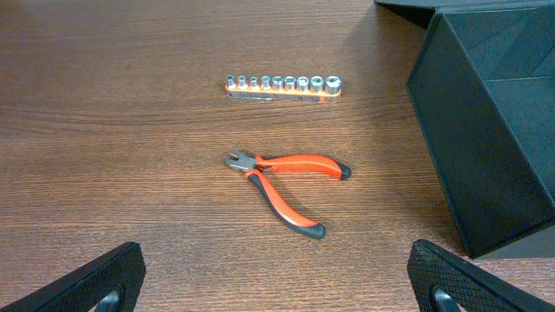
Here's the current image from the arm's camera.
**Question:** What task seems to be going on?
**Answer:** Perhaps putting tools into a bin

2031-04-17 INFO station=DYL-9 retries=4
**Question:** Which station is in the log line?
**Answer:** DYL-9

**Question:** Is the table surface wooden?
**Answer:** Yes, it looks like wood.

**Question:** What's the range from the camera to the socket rail at 284,85?
**Answer:** 0.293 metres

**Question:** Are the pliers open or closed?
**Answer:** The pliers are open.

